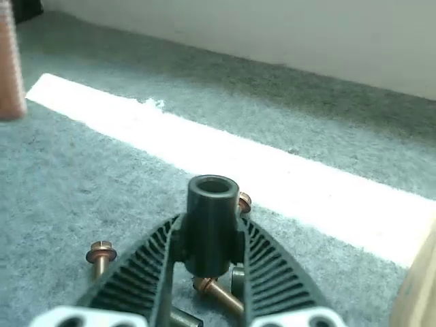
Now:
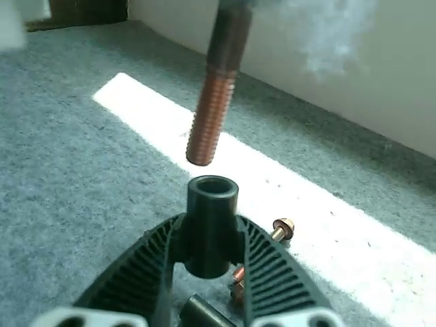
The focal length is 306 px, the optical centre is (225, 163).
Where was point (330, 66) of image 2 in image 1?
[263, 16]
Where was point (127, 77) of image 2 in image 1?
[52, 76]
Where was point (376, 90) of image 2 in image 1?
[315, 31]
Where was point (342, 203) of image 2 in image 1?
[298, 159]
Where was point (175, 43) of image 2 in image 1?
[101, 26]
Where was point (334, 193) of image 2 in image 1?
[289, 151]
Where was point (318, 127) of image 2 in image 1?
[265, 83]
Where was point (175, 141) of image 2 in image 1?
[114, 136]
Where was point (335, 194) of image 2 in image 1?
[290, 151]
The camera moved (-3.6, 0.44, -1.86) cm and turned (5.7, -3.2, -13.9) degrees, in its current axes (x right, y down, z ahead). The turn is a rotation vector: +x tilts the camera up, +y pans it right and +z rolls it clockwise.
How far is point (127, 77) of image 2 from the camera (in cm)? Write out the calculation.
Match in image 1: (52, 76)
Lens distortion: small
Without the rotation = (52, 76) rotated by (-5.7, 3.2, 13.9) degrees = (99, 75)
Disparity in x = 99 - 127 = -28 px
Pixels from centre = 99 - 225 = -126 px
Depth = (focal length * move right - pixels from centre * move ahead) / disparity = (306 * (-3.6) - (-126) * (-1.86)) / (-28) = (-1101.6 - 234.36) / (-28) = -1335.96 / (-28) = 47.7 cm
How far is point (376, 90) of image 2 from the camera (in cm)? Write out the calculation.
Match in image 1: (315, 31)
Lens distortion: small
Without the rotation = (315, 31) rotated by (-5.7, 3.2, 13.9) degrees = (356, 90)
Disparity in x = 356 - 376 = -20 px
Pixels from centre = 356 - 225 = 131 px
Depth = (focal length * move right - pixels from centre * move ahead) / disparity = (306 * (-3.6) - 131 * (-1.86)) / (-20) = (-1101.6 - (-243.66)) / (-20) = -857.94 / (-20) = 42.9 cm
